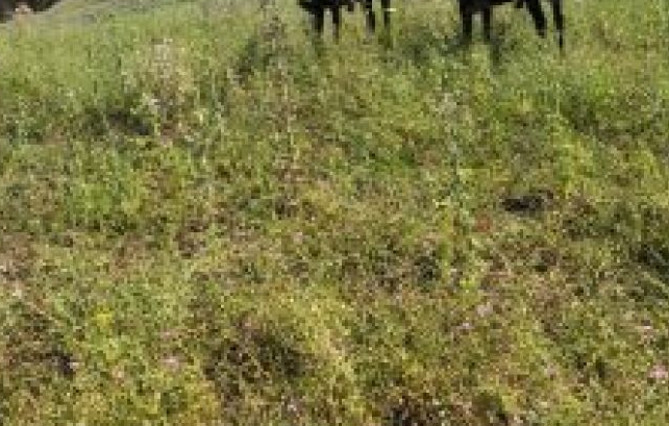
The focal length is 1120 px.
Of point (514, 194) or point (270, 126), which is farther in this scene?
point (270, 126)

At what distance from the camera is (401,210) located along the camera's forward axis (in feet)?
27.9

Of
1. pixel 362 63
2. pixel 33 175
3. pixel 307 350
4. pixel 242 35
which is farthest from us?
pixel 242 35

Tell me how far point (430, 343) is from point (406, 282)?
0.96m

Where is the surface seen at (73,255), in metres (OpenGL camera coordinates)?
(-1.95, -0.32, -8.43)

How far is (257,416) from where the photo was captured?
631cm

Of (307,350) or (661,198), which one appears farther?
(661,198)

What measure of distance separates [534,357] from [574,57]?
585 cm

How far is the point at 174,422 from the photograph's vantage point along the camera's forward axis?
6053 mm

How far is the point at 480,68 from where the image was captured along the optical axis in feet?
36.9

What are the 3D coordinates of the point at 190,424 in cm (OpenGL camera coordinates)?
(-78, -114, -609)

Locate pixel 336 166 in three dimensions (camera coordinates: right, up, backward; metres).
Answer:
(0.01, 0.41, -9.84)

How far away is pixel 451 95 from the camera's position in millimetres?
10395

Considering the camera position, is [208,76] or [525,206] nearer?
[525,206]

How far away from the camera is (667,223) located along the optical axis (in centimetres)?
771

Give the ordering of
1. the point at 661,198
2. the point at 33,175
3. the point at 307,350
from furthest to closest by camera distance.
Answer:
the point at 33,175
the point at 661,198
the point at 307,350

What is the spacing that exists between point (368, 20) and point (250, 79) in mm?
4126

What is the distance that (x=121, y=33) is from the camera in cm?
1883

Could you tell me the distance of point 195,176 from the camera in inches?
374

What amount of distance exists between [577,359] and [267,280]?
2.23 metres

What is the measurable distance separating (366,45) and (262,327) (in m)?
7.08

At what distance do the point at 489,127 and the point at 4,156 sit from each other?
15.6 feet

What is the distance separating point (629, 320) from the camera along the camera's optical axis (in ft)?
22.4
